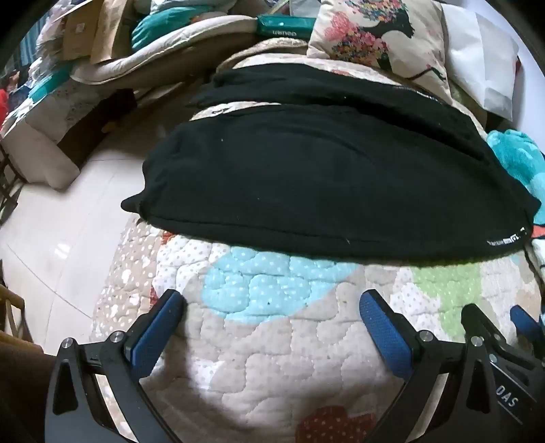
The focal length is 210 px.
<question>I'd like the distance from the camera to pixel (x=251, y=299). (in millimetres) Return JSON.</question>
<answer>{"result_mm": 106}</answer>
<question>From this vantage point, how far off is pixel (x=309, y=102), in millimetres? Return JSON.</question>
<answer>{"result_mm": 202}</answer>
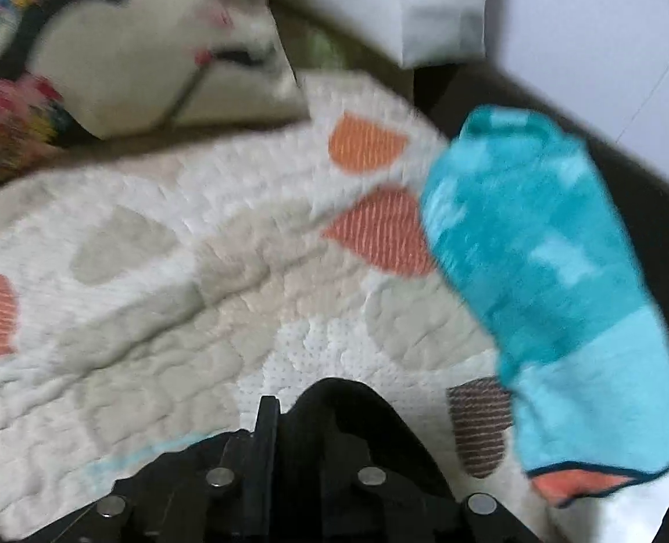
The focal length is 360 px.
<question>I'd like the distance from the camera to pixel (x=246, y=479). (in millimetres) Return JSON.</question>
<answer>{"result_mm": 70}</answer>
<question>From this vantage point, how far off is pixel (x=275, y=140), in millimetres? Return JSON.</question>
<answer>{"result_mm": 306}</answer>
